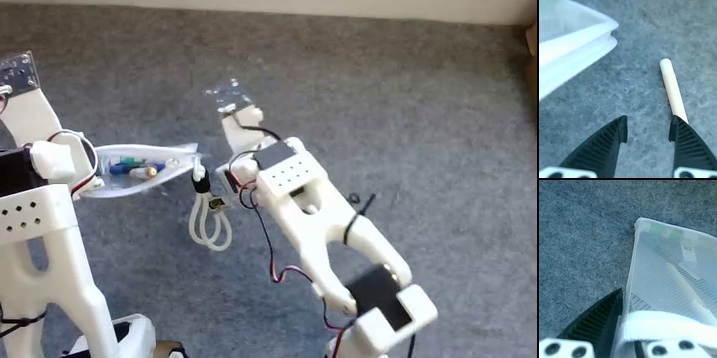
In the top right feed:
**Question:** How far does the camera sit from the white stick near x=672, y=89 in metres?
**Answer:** 0.157 m from the camera.

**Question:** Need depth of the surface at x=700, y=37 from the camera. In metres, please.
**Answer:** About 0.165 m.

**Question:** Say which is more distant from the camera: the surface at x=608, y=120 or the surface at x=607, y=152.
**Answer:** Farther: the surface at x=608, y=120

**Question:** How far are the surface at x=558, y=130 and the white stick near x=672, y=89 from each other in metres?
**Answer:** Around 0.120 m.

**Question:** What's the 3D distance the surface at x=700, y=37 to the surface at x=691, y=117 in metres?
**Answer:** About 0.081 m, straight-line.

